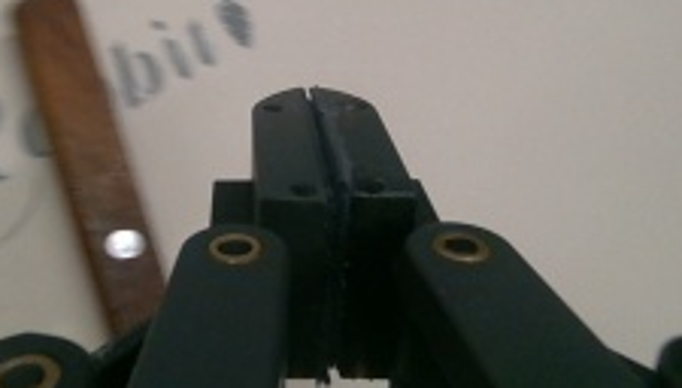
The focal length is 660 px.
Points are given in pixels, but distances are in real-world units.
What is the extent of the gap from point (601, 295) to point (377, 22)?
10.3cm

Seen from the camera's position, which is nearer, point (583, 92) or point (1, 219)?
point (1, 219)

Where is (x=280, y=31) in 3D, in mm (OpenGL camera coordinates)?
(-18, 49, -195)

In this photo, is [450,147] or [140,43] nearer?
[140,43]

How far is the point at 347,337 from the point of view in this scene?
8.7cm

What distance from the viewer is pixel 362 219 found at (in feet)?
0.265

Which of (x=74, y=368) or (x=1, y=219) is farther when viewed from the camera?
(x=1, y=219)

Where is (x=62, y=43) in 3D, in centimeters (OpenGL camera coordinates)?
(-7.0, 3.8, -15.6)

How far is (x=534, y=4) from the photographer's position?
24.4 cm

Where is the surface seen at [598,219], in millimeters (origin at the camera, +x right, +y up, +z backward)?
(76, -7, -212)

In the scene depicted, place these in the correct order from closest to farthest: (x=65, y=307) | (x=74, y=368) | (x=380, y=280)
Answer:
(x=74, y=368) < (x=380, y=280) < (x=65, y=307)

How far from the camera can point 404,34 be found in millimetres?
214

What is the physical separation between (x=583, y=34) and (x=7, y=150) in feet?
0.651

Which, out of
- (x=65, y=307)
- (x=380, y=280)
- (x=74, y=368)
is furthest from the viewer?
(x=65, y=307)

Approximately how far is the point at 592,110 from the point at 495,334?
0.611 feet

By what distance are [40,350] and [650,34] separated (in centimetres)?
25.8

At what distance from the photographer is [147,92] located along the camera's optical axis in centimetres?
17.0

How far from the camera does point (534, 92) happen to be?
225mm

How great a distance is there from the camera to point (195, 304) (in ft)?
0.209

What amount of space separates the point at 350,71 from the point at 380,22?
24mm

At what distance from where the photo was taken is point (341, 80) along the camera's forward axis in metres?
0.196

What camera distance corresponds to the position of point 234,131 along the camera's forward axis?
0.176m

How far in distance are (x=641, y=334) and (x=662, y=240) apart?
0.034 m
